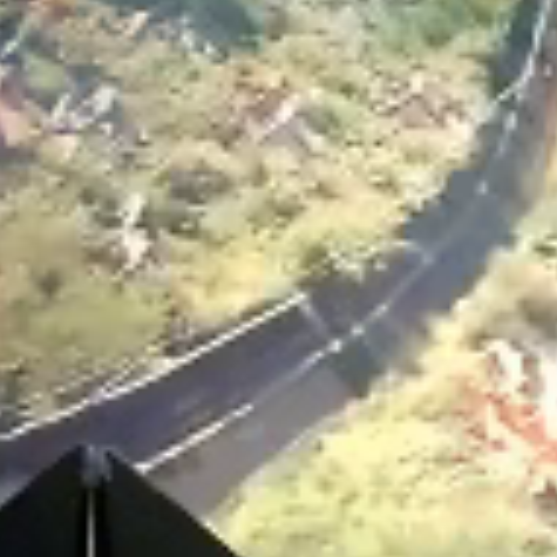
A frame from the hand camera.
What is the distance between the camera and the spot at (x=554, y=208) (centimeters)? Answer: 43.7 cm.
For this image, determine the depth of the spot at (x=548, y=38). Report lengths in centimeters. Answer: 45.8 cm.
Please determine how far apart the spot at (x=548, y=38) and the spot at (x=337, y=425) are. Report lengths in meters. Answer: 0.145 m.
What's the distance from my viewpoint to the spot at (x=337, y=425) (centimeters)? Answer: 42.5 cm.
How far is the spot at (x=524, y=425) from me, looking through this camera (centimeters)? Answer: 41.5 cm.
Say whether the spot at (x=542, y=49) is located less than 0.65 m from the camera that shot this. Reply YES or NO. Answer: YES.
